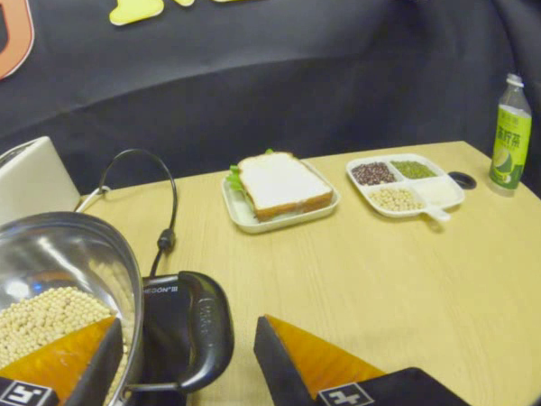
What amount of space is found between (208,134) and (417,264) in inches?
19.05

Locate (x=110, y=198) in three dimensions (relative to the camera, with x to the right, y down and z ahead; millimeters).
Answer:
(-292, -10, 473)

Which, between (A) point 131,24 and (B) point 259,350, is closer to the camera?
(B) point 259,350

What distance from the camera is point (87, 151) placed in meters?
0.54

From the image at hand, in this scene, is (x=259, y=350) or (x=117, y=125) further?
(x=117, y=125)

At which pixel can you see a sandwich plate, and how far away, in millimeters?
(281, 187), 391 millimeters

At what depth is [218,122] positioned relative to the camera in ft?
1.90

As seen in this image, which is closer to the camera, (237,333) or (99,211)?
(237,333)

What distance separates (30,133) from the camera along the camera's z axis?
470mm

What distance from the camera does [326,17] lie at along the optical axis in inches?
19.69

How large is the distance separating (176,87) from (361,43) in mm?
429

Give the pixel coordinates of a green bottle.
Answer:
[510, 137]

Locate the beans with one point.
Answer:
(32, 323)

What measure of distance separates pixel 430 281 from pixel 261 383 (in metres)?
0.20

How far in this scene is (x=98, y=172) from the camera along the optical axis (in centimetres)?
57.1

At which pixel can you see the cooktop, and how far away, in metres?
(163,309), 0.201 metres

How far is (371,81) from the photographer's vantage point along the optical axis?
59.0 centimetres

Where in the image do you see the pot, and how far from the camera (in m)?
[13, 268], 0.196 m

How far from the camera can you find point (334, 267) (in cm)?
30.2

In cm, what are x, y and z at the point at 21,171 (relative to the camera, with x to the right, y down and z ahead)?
(-34.5, -5.6, 29.3)

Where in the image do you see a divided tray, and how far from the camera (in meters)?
[407, 185], 0.397 meters

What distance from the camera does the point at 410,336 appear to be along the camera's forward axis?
0.22m

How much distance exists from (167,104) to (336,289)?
0.50 m
